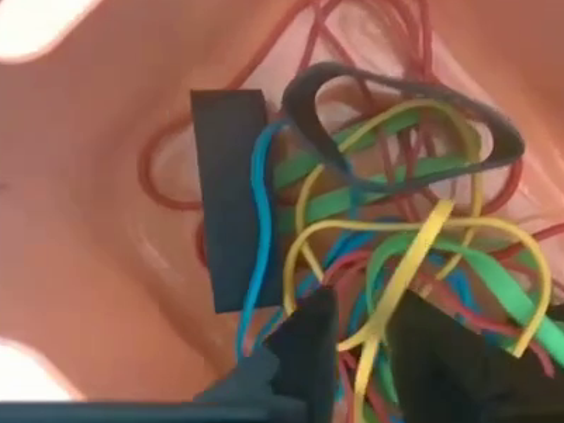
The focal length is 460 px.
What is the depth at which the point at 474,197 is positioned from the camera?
125 millimetres

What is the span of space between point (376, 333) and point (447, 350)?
4.6 cm

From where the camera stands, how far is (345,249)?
125 mm

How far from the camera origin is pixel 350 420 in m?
0.123

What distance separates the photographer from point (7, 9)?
0.140m

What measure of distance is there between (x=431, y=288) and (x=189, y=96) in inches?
3.38

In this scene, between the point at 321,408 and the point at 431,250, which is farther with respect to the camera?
the point at 431,250

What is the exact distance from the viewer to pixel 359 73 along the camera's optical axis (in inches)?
4.94

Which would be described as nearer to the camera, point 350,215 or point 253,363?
point 253,363

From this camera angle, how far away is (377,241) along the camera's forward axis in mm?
123

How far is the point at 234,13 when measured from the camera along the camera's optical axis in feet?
0.422

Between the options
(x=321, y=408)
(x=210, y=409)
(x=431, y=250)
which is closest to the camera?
(x=210, y=409)

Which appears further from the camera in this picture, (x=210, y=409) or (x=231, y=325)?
(x=231, y=325)

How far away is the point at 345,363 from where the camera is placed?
0.121 metres

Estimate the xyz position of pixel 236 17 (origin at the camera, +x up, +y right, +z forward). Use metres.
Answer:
(0.053, -0.012, 0.129)

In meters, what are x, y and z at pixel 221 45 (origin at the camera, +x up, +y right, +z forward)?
(0.046, -0.017, 0.130)

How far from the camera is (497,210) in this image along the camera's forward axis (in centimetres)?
12.7

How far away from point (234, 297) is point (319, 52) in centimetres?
7.1

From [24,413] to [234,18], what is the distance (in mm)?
116

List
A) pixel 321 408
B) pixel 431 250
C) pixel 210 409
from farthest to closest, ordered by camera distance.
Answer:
1. pixel 431 250
2. pixel 321 408
3. pixel 210 409

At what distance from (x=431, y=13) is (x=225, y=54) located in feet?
0.188

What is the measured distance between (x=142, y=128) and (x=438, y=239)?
0.089 m

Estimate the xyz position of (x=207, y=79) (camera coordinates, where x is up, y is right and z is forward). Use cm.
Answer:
(3.7, -2.1, 13.2)
